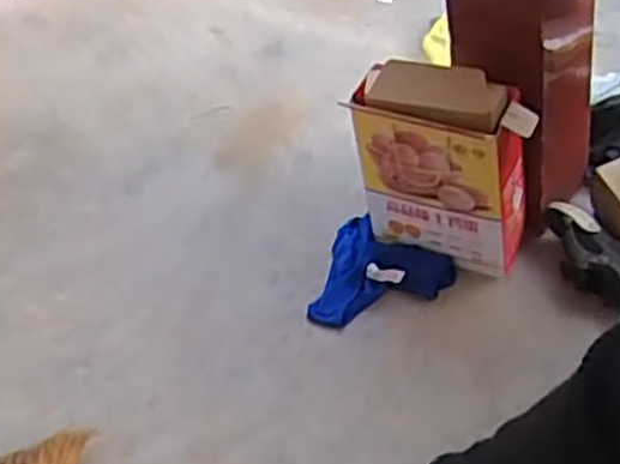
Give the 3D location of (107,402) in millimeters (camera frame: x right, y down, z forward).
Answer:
(-401, 339, 1778)

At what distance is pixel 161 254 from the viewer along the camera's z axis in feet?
6.94

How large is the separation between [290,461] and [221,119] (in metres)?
1.11

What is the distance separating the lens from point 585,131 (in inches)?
72.88

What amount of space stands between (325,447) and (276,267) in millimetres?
622

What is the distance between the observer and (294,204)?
7.298 ft

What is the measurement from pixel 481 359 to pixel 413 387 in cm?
14.1

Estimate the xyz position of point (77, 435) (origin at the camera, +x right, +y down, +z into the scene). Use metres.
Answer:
(-0.440, 0.388, 1.703)

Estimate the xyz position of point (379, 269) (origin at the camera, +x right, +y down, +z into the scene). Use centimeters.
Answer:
(14.8, 7.9, 186.7)

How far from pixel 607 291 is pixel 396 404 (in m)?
0.46

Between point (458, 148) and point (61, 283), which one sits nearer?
point (458, 148)

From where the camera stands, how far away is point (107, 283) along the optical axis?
2092mm

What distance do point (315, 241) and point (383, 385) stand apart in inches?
21.58

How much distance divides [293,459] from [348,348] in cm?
26.2

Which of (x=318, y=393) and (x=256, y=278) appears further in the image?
(x=256, y=278)

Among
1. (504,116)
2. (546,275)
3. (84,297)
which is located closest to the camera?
(504,116)

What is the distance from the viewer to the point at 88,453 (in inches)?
66.83

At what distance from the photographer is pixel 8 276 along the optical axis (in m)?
2.21

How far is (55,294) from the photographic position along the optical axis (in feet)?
6.80

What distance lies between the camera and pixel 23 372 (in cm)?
189.1

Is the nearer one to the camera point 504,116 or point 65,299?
point 504,116

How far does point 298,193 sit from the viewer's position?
2235mm

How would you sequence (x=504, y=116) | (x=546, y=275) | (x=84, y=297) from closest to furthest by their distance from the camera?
(x=504, y=116)
(x=546, y=275)
(x=84, y=297)
